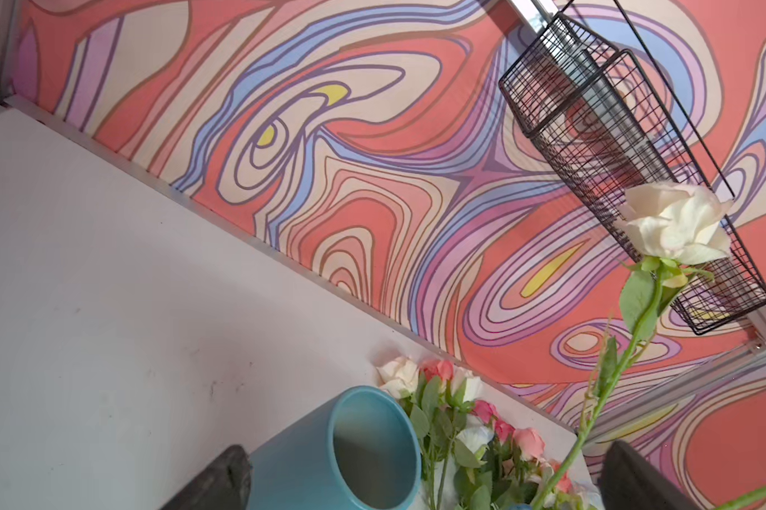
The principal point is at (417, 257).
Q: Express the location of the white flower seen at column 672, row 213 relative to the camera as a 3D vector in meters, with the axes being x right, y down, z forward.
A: (0.171, -0.027, 0.254)
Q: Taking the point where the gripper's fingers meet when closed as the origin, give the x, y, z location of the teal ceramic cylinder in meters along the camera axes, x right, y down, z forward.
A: (-0.045, 0.057, 0.102)
